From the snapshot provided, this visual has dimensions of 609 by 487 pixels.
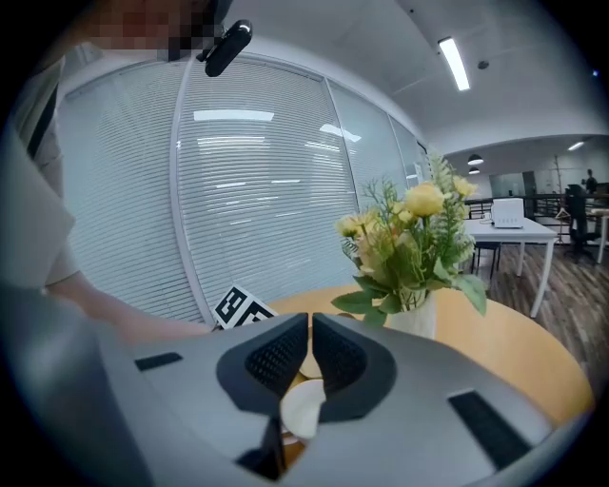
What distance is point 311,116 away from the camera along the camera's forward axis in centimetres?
83.0

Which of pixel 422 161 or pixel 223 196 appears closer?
pixel 223 196

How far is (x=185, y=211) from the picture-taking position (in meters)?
0.512

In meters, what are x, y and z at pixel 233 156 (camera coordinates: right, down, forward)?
(-0.368, -0.429, 0.607)

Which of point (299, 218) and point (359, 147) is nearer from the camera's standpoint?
point (299, 218)

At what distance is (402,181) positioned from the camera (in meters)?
1.511

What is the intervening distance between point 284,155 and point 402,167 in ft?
5.451

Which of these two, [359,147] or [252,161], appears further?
[359,147]

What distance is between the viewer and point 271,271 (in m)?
0.731

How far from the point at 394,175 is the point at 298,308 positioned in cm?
168.9

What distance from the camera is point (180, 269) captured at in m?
0.510

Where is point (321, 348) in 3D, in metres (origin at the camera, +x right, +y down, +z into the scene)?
(0.009, 0.074, 0.086)

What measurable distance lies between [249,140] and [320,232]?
66.5cm

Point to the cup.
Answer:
[303, 410]

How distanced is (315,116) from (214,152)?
2.477 ft

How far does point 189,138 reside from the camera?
0.485 metres

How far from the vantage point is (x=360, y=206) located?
1064 mm

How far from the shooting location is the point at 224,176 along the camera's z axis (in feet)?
1.944
